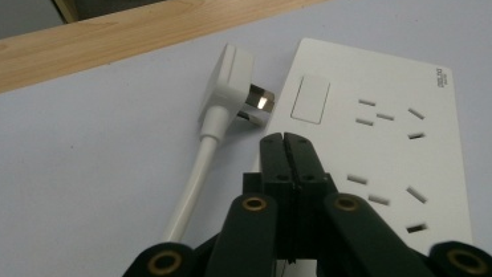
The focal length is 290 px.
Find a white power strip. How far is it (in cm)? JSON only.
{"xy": [397, 142], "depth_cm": 12.6}
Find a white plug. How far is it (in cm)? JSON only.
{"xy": [234, 82], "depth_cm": 13.4}
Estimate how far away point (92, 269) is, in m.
0.118
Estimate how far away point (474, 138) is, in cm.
15.9
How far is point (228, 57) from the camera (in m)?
0.140
